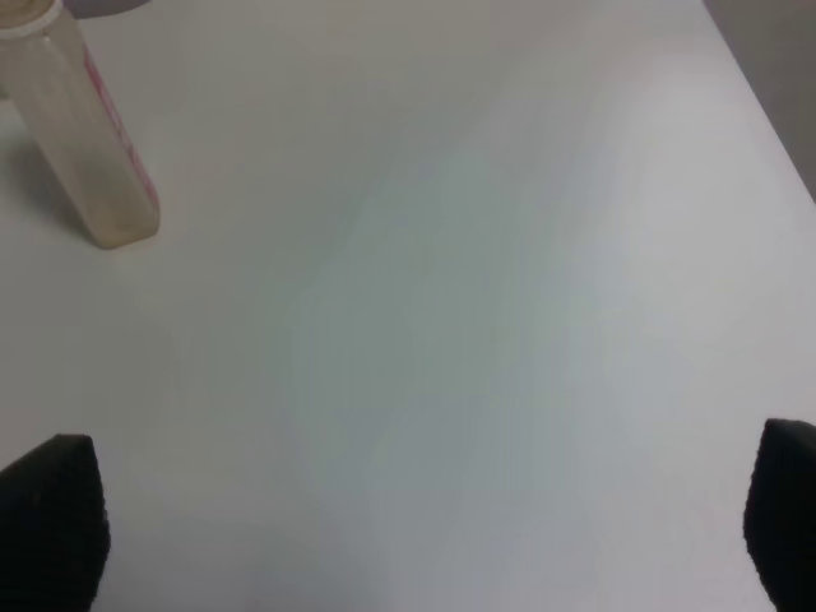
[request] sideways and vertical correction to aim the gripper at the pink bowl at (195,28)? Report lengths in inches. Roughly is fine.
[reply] Not found.
